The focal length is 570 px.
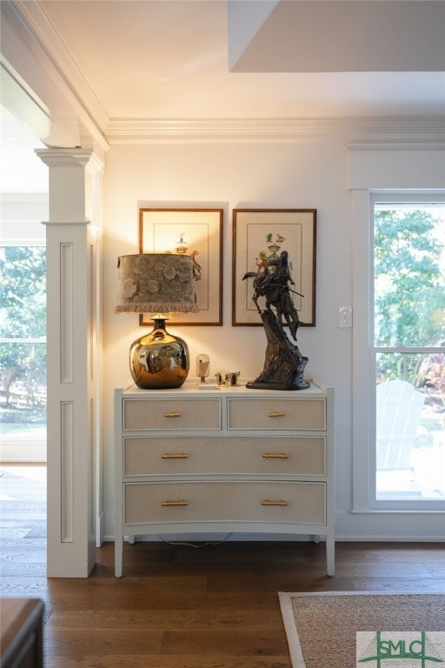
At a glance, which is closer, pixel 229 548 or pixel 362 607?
pixel 362 607

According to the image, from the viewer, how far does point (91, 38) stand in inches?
90.0

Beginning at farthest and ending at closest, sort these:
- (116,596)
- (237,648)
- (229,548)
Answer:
(229,548), (116,596), (237,648)

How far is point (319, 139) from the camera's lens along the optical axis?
10.7ft

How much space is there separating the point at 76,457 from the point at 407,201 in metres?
2.33

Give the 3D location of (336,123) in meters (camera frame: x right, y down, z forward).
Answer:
(0.64, -1.19, 3.22)

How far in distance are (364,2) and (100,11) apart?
946mm

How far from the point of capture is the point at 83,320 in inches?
113

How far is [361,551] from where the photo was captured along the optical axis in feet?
10.3

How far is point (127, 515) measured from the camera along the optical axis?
9.13ft

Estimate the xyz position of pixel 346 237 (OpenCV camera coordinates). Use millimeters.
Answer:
(710, -556, 3287)

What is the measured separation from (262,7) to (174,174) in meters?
1.34

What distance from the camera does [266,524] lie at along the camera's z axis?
2.79m

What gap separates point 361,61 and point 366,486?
2216 millimetres

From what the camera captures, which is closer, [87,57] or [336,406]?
[87,57]

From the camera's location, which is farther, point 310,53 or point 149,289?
point 149,289

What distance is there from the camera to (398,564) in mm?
2955

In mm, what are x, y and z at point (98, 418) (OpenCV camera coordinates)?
(-691, 473, 3197)

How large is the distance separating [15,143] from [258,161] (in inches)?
65.8

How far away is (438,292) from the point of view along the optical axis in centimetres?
339

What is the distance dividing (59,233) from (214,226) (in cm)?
88

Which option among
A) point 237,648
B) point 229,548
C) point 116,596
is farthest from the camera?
point 229,548

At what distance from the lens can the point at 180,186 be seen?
3.29 m
